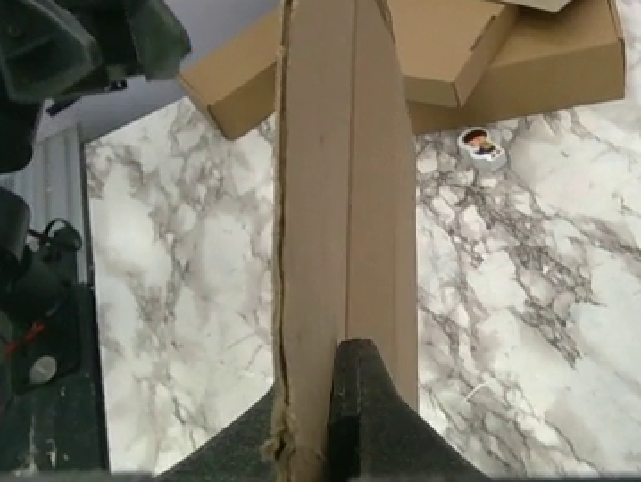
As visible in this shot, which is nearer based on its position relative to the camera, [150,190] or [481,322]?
[481,322]

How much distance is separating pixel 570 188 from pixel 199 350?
0.360m

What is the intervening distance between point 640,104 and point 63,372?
1.950ft

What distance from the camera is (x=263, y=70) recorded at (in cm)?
78.4

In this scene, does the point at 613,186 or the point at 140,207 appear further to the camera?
the point at 140,207

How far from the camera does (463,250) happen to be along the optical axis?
603mm

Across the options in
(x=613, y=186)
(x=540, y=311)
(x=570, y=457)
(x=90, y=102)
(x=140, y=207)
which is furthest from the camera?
(x=90, y=102)

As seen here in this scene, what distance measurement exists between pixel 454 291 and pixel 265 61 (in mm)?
364

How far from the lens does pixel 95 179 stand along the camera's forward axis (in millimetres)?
858

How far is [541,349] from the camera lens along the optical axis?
0.521m

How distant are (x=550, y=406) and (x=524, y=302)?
3.60 inches

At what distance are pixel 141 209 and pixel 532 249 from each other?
0.432 metres

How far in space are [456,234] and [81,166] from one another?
1.634 ft

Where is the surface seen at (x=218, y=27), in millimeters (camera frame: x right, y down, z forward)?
(-126, -267, 898)

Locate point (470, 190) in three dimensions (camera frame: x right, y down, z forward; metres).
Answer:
(0.138, -0.047, 0.642)

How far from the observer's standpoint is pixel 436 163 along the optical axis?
677 millimetres

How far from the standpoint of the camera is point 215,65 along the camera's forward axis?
32.35 inches

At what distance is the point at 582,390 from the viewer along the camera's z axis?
1.608 ft

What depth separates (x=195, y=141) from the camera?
2.729 feet

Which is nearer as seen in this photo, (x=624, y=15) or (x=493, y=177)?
(x=493, y=177)

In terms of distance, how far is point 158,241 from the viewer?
0.748 m

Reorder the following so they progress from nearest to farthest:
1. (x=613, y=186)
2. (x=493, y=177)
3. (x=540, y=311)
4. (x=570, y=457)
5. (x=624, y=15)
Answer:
(x=570, y=457) → (x=540, y=311) → (x=613, y=186) → (x=493, y=177) → (x=624, y=15)

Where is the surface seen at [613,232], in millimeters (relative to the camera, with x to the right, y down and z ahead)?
(240, -7, 561)
